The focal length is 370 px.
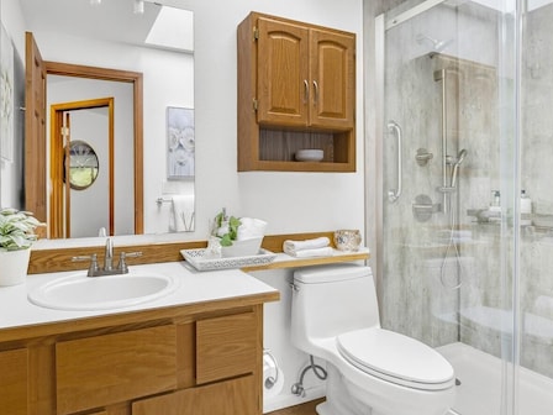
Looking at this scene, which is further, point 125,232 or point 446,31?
point 446,31

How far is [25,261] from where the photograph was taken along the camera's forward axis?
4.14ft

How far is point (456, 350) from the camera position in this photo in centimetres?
229

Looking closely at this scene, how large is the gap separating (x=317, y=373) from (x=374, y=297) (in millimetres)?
521

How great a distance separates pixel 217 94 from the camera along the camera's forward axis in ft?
5.80

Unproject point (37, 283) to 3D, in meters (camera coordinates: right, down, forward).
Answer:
(-0.87, 0.28, 1.29)

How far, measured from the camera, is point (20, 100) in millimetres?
1390

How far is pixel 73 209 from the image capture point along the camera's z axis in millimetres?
1508

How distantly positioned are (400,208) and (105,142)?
1.71m

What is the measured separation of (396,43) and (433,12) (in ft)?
0.78

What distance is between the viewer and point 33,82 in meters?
1.41

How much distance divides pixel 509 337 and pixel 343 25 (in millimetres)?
1860

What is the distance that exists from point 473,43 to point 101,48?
1.95 meters

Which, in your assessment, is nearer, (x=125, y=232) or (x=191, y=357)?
(x=191, y=357)

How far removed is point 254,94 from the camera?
169cm

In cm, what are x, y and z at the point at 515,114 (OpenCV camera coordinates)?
(116, -47, 196)

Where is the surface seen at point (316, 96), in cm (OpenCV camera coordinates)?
(19, -54, 181)

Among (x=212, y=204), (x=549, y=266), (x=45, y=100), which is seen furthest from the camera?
(x=549, y=266)

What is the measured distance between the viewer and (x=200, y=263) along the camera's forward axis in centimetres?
151

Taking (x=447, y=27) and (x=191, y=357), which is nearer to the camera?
(x=191, y=357)

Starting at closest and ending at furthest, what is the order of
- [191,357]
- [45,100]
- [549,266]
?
1. [191,357]
2. [45,100]
3. [549,266]

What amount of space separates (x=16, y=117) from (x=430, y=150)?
2182 millimetres

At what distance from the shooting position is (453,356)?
7.41 ft
